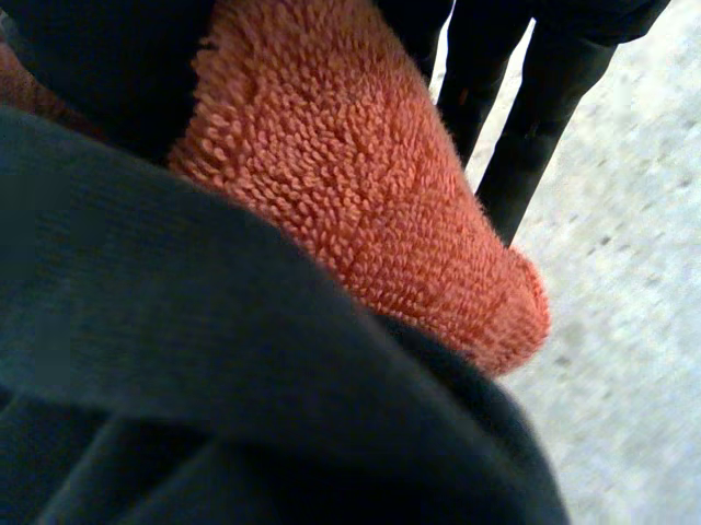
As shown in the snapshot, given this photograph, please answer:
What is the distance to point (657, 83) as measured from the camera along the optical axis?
0.502 meters

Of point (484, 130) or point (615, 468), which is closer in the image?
point (615, 468)

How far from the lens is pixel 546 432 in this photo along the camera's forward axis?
17.58 inches

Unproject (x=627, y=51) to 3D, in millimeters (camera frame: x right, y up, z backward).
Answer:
(337, 250, -514)

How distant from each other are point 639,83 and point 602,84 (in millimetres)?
40

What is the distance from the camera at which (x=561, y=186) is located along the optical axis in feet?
1.623

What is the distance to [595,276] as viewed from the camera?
1.543ft

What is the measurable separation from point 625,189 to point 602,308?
14.0 centimetres

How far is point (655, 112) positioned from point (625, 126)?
37 mm

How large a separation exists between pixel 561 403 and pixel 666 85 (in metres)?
0.388

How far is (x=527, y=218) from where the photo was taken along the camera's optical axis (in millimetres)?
493

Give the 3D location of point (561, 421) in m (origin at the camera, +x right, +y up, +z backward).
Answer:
(0.224, -0.170, -0.447)

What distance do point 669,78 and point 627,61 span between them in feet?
0.166

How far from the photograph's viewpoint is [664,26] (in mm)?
514

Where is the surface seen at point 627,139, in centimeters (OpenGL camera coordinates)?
(32.4, 13.9, -49.5)

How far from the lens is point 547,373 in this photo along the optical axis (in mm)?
458

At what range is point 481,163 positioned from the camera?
513 mm

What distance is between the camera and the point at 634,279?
1.521 ft

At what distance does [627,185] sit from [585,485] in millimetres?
326
